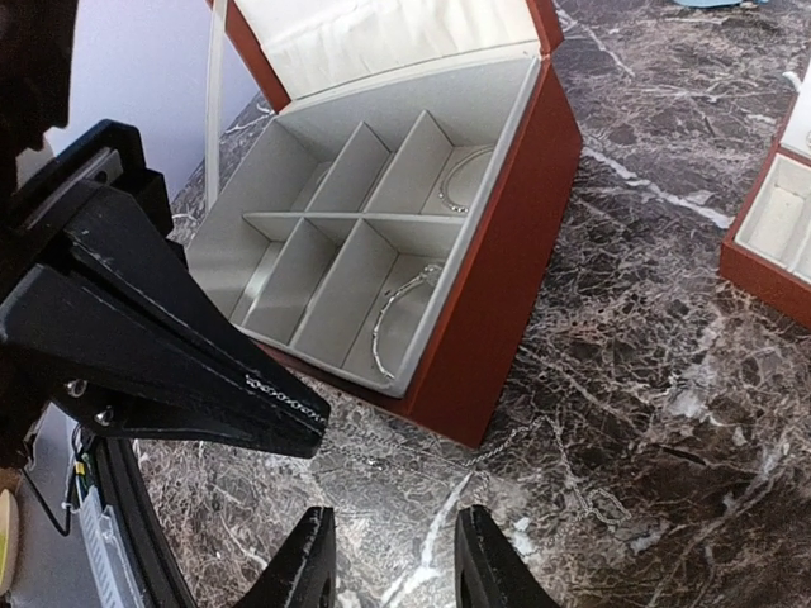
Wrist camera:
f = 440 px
**What left/right and up/down correction puts the box at pixel <507, 253> dead ahead of the jaws?
A: right 4.3 cm, then up 3.5 cm
B: left 4.3 cm, then up 3.5 cm
C: left 4.3 cm, then down 3.5 cm
D: right 4.3 cm, then down 3.5 cm**
A: right 4.3 cm, then up 3.5 cm

**depth of the box at pixel <507, 253>
A: 10.7 cm
B: 16.3 cm
C: 7.1 cm**
B: 16.3 cm

